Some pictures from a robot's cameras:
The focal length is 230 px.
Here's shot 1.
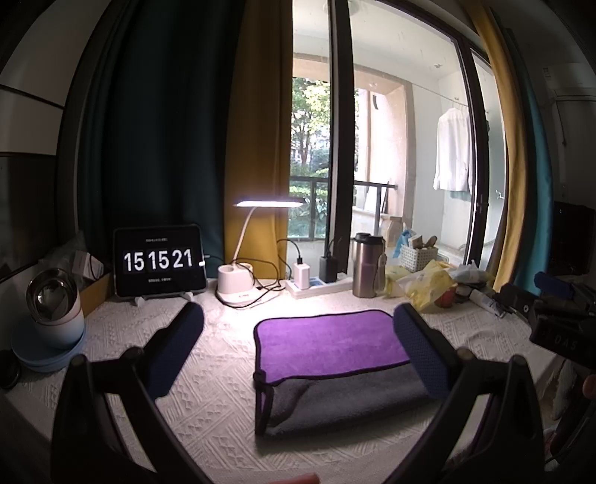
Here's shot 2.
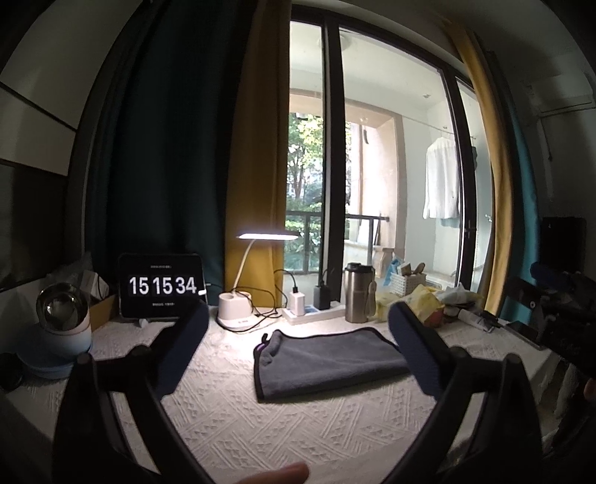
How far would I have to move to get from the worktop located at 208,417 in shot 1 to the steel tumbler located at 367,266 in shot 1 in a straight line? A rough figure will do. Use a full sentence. From the worktop located at 208,417 in shot 1 to the steel tumbler located at 367,266 in shot 1 it is 47 centimetres.
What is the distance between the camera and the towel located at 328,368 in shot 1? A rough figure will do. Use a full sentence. Judging by eye, the towel located at 328,368 in shot 1 is 31 centimetres from the camera.
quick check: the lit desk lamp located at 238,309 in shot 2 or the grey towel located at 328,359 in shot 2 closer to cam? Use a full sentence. Comparing the lit desk lamp located at 238,309 in shot 2 with the grey towel located at 328,359 in shot 2, the nearer to the camera is the grey towel.
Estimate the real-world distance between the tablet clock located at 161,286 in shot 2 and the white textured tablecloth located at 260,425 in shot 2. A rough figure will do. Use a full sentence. The Euclidean distance from the tablet clock located at 161,286 in shot 2 to the white textured tablecloth located at 260,425 in shot 2 measures 44 centimetres.
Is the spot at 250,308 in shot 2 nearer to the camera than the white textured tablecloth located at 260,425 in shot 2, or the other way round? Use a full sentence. In the comparison between the white textured tablecloth located at 260,425 in shot 2 and the spot at 250,308 in shot 2, the closer to the camera is the white textured tablecloth located at 260,425 in shot 2.
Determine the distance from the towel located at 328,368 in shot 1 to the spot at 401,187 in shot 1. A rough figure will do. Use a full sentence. Going straight from the towel located at 328,368 in shot 1 to the spot at 401,187 in shot 1 covers 225 centimetres.
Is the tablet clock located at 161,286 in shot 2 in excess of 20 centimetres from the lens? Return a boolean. True
